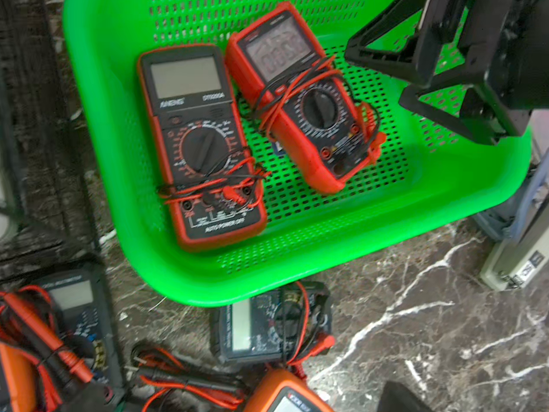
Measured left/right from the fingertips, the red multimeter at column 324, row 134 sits 3 in to the right.
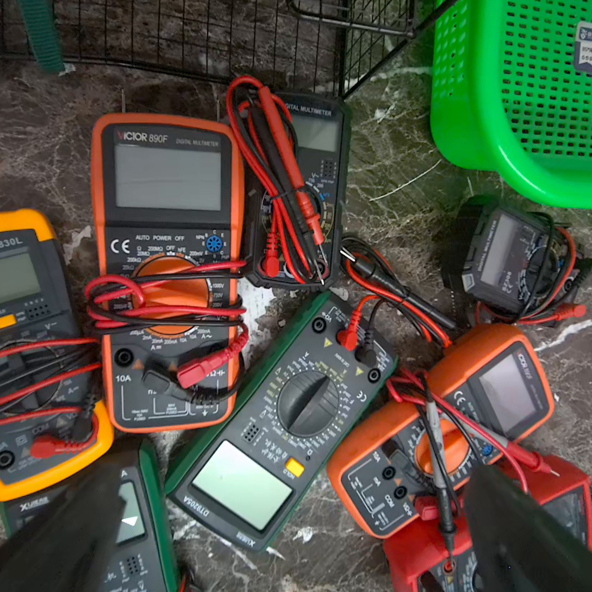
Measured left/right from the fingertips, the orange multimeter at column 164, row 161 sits 3 in to the left.
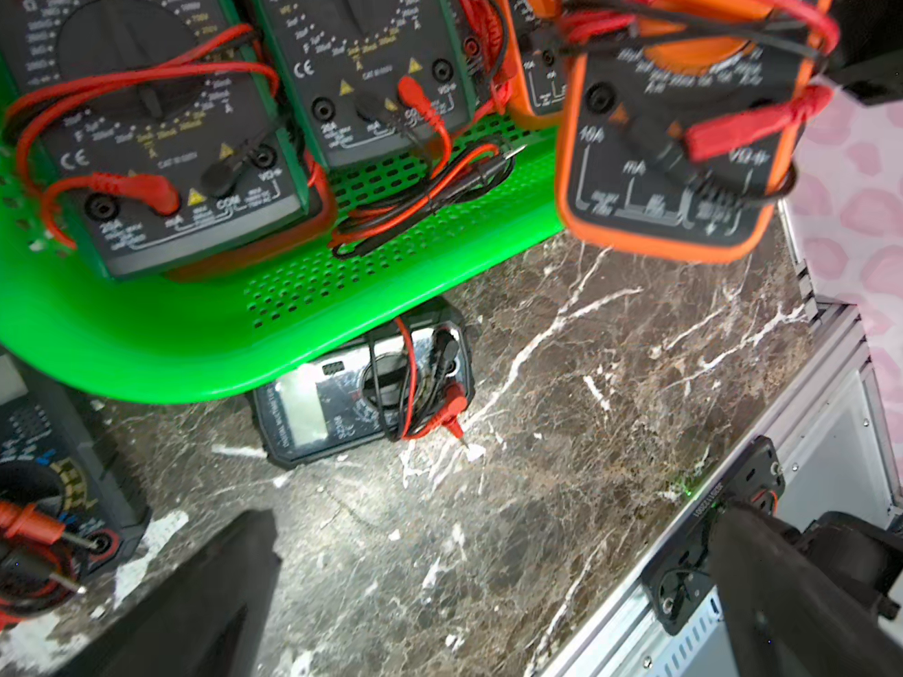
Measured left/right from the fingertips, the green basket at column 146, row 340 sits 5 in to the left.
